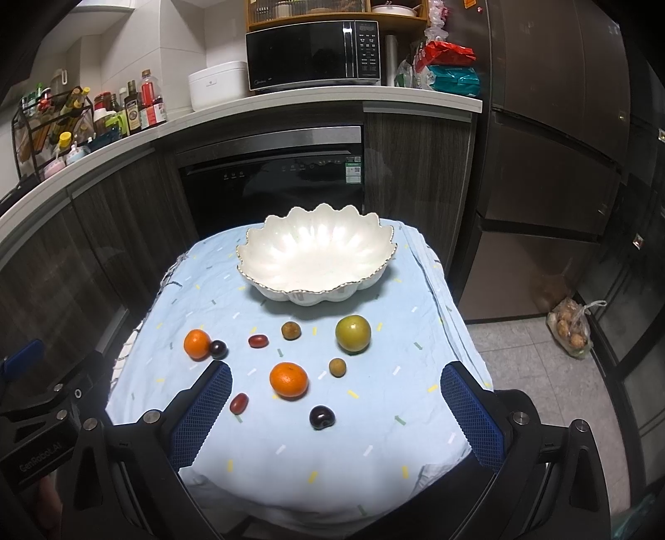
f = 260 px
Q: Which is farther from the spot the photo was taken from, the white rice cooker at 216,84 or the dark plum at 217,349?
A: white rice cooker
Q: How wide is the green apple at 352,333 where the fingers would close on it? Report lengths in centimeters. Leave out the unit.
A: 4.5
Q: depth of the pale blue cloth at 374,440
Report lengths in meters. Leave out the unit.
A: 0.244
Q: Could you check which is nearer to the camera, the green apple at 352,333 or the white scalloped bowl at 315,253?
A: green apple
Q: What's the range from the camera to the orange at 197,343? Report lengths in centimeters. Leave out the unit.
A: 32.3
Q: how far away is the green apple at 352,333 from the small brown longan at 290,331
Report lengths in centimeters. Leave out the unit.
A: 9.2
